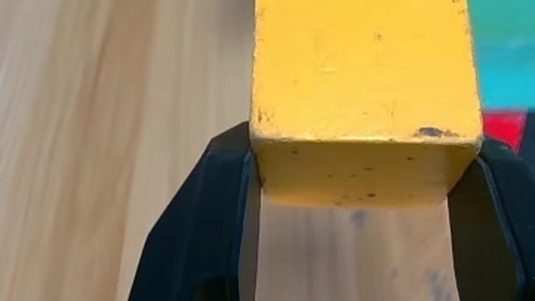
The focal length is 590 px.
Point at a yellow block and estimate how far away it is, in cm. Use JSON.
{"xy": [365, 92], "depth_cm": 9.9}
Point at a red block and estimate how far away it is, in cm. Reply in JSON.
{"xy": [503, 126], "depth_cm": 22.5}
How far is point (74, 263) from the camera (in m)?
0.262
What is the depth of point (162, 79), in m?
0.312
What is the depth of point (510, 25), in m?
0.188
